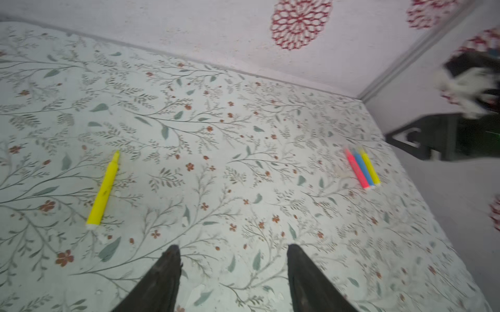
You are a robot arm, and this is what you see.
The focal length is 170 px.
The distance from the fingertips to the yellow pen at (101, 198) is 26 centimetres.
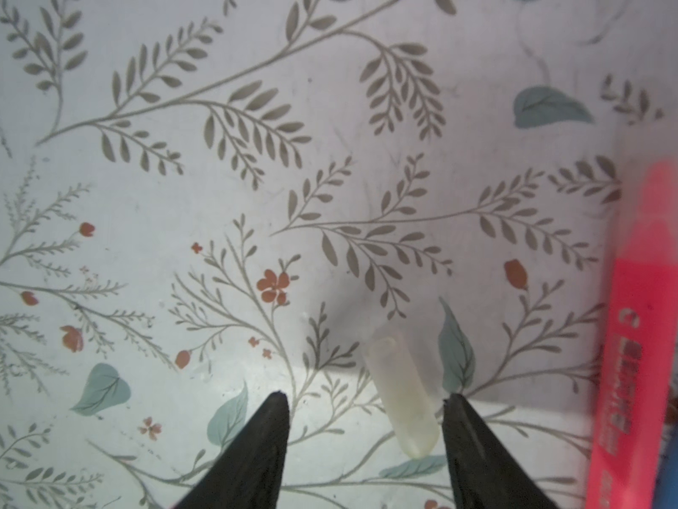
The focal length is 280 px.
The distance from the fingertips to the pink pen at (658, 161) is 11 centimetres.
